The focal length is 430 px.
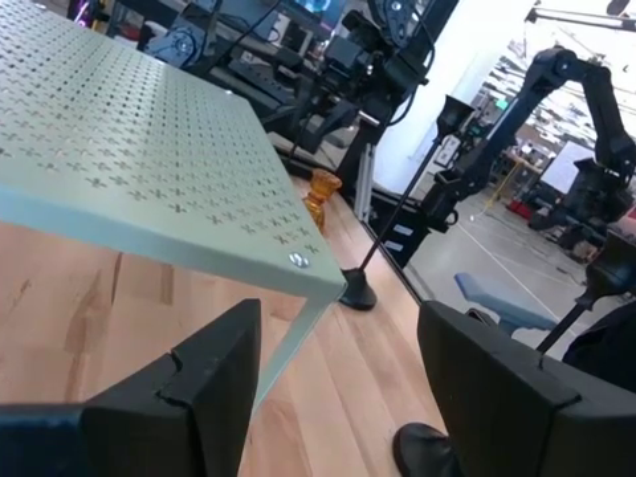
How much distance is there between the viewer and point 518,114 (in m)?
0.790

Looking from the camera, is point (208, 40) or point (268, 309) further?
point (208, 40)

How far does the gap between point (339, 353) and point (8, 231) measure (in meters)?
0.276

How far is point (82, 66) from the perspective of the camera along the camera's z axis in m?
0.251

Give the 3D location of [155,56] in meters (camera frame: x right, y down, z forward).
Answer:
(-0.243, -0.272, 0.632)

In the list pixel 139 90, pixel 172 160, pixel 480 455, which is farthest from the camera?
pixel 139 90

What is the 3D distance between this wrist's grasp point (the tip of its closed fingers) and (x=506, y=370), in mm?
47

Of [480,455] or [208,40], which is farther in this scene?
[208,40]

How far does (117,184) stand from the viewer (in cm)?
16.4

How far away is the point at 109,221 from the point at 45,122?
0.068 metres

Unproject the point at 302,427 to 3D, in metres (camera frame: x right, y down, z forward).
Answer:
(-0.011, 0.129, 0.291)

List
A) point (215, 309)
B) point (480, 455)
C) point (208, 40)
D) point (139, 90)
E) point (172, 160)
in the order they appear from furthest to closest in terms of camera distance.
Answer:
point (208, 40), point (215, 309), point (139, 90), point (172, 160), point (480, 455)

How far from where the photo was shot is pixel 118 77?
26.8 cm

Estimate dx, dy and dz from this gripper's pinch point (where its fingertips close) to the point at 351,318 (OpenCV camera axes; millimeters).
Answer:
(27, 61, 325)

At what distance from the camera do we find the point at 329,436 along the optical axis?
11.65 inches

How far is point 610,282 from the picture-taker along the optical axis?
9.94 inches

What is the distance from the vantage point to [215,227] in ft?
0.571

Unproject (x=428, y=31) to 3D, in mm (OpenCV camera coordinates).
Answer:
(173, -326, 680)

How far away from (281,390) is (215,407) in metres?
0.253

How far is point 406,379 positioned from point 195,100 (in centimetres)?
29.9

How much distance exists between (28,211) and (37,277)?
0.584 feet

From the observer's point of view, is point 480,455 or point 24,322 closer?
point 480,455

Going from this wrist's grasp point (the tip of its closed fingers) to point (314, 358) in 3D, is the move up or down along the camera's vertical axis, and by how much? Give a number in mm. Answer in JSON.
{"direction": "down", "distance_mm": 80}

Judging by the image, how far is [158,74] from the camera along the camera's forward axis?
32.2 centimetres

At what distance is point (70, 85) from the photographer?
8.68 inches

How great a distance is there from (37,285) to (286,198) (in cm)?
18.0

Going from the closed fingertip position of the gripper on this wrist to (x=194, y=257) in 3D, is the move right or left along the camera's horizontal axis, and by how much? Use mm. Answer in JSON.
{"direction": "left", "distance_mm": 53}
